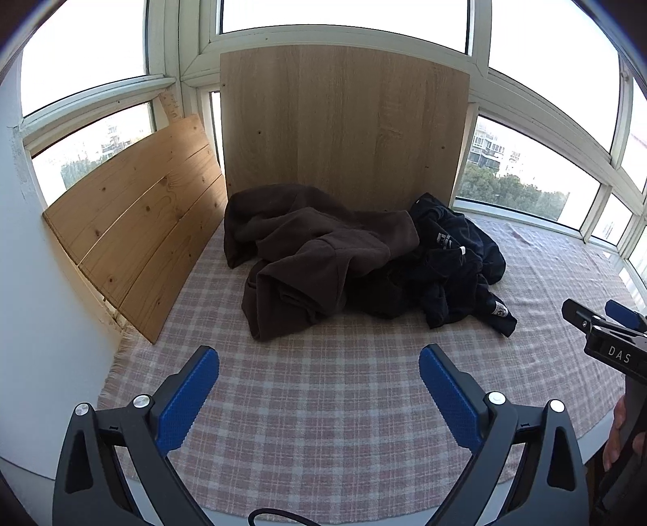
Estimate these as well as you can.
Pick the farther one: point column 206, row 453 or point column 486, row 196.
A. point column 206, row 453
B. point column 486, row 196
B
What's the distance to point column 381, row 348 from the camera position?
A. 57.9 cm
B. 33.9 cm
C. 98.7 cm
B
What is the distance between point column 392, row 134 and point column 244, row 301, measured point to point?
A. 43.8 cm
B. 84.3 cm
A
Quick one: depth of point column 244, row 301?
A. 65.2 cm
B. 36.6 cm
B
